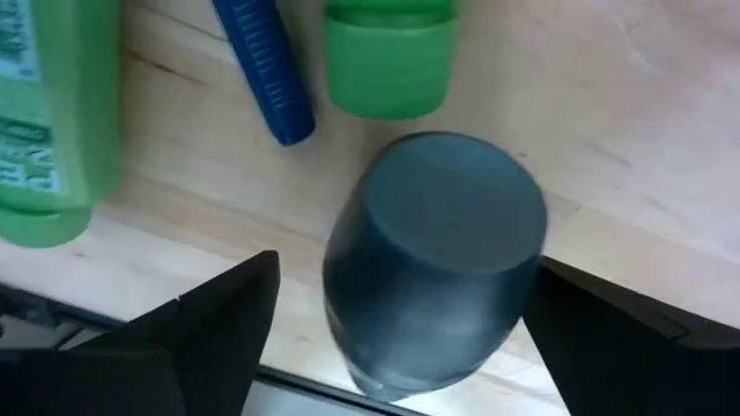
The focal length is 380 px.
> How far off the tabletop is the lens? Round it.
About 8 cm
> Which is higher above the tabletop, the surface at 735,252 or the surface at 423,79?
The surface at 423,79
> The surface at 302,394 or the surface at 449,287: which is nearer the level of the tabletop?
The surface at 302,394
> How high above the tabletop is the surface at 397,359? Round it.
About 4 cm
